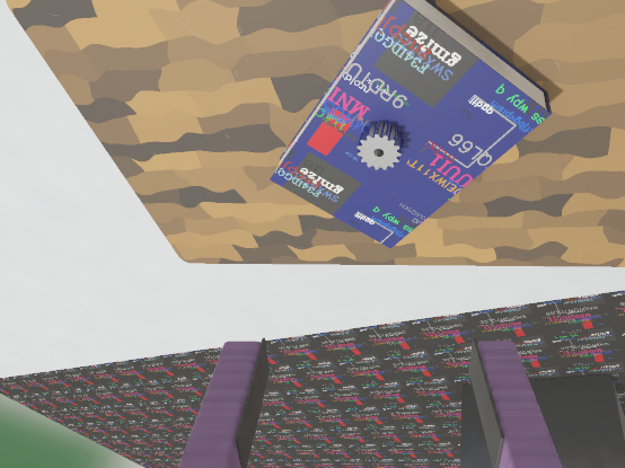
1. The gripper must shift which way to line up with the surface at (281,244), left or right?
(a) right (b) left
(b)
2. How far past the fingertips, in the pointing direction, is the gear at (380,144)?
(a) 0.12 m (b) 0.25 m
(b)
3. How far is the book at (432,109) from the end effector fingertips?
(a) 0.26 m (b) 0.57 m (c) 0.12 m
(a)
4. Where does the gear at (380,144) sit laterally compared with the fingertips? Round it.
0.01 m to the right
